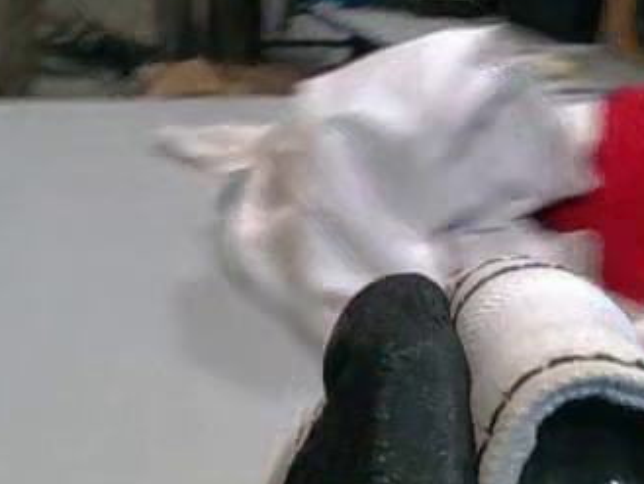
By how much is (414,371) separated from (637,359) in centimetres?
1.9

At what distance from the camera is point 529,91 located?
1.420 feet

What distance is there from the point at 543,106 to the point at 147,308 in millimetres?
244

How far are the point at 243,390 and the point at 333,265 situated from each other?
7.2cm

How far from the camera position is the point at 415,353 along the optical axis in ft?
0.23

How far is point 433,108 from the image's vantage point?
42.2cm

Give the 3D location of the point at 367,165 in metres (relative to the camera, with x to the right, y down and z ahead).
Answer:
(0.023, -0.039, 0.411)

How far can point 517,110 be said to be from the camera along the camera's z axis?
1.425ft

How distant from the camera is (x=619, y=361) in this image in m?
0.07

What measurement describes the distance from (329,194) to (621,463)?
32.8cm

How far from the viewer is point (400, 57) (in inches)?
17.56

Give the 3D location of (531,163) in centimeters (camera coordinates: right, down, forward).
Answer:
(11.9, -4.4, 44.7)

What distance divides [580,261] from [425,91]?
0.13 metres

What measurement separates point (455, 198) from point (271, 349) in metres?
0.13

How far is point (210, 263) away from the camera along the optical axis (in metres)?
0.48

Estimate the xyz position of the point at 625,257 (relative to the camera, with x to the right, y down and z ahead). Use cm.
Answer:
(16.4, 0.9, 42.0)

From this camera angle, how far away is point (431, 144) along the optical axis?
420mm

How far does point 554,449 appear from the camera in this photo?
0.201ft
